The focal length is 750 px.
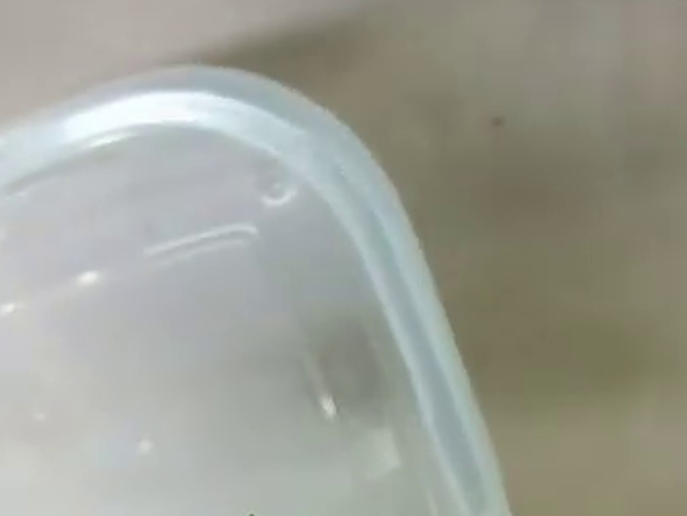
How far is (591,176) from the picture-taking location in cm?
19.7

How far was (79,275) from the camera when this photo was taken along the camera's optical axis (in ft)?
0.704

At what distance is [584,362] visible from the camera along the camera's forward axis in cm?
21.4

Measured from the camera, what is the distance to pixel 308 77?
0.637 ft

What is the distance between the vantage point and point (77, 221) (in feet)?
0.688

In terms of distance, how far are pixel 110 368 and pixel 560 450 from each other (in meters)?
0.143

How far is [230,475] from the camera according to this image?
23.3 centimetres

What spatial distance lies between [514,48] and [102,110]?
11.2 cm

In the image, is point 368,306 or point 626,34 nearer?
point 626,34

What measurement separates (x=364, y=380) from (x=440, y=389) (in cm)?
2.3

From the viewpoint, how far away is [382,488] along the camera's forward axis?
23.1cm

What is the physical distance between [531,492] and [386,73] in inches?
5.46

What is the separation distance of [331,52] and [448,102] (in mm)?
33

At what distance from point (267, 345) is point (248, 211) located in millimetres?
40

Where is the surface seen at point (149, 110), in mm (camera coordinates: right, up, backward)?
(-53, 41, -199)

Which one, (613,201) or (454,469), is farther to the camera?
(454,469)

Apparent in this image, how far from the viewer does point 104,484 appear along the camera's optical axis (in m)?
0.237

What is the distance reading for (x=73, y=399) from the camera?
0.227 m

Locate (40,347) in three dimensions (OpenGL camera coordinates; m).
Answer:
(-0.096, -0.026, -0.222)

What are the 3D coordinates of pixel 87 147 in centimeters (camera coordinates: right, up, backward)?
(-7.2, 3.2, -20.3)

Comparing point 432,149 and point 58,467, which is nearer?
point 432,149
